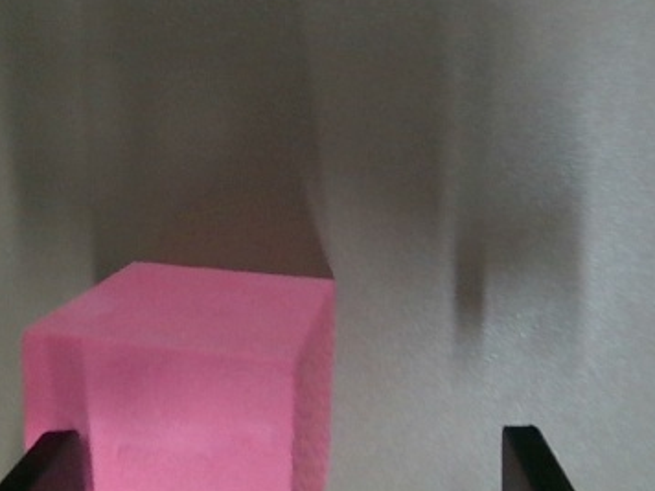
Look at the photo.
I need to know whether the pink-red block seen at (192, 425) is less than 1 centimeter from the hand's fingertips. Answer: no
